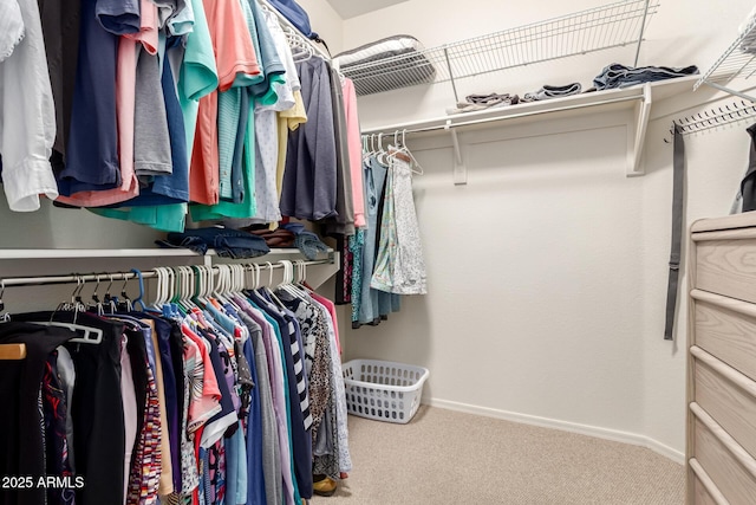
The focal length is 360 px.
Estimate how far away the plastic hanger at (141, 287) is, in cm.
93.2
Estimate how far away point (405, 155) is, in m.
2.184
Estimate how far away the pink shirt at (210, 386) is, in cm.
87.9
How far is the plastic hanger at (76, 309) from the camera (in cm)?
73.0
